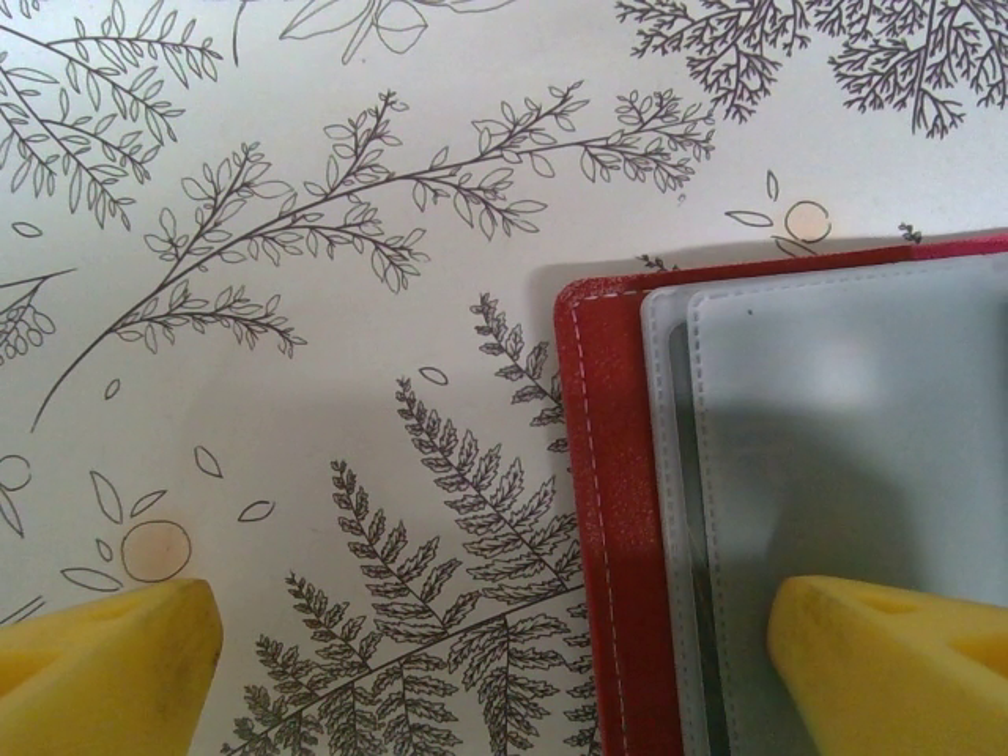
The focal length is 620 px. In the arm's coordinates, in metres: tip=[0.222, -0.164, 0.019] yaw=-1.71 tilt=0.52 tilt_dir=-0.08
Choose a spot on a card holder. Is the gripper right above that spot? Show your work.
Card holder: pixel (607, 520)
Where the gripper would land: (522, 587)
Offset right in the picture ≈ 0.013 m
Offset up in the picture ≈ 0.012 m
Picture right, in the arm's axes = (cos(yaw), sin(yaw)) = (cos(-1.71), sin(-1.71)) = (-0.139, -0.990)
Picture up, in the arm's axes = (-sin(yaw), cos(yaw)) = (0.990, -0.139)
Move = offset right * picture right + offset up * picture up = 0.013 * (-0.139, -0.990) + 0.012 * (0.990, -0.139) = (0.010, -0.015) m
Target = tip + move = (0.222, -0.164) + (0.010, -0.015) = (0.232, -0.179) m
Length of the move = sqrt(0.010^2 + (-0.015)^2) = 0.018 m
Lined up (within 0.02 m)? 0.018 < 0.02, so yes
